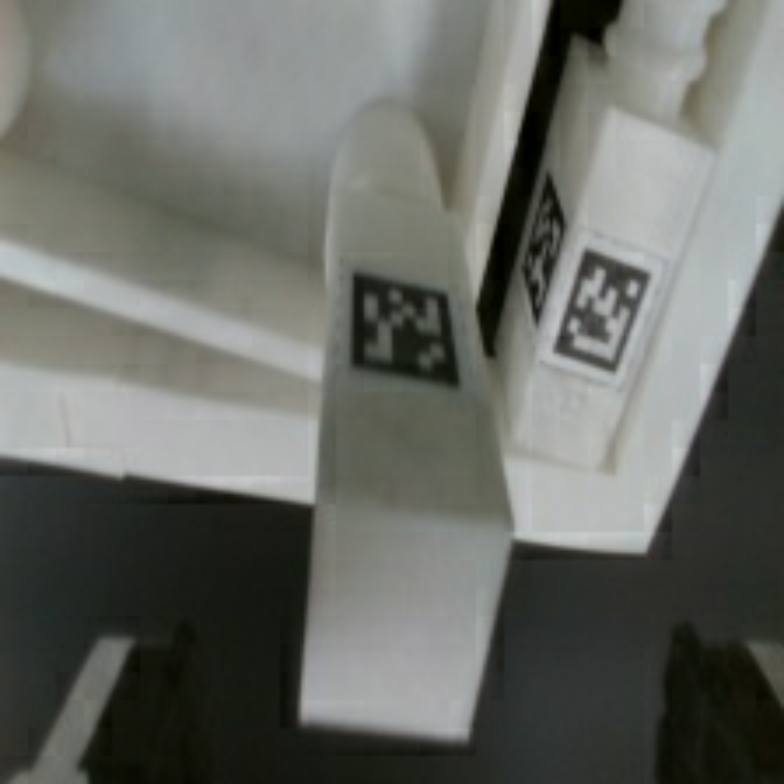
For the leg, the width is 3.1 centimetres.
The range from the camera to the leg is 9.8 centimetres.
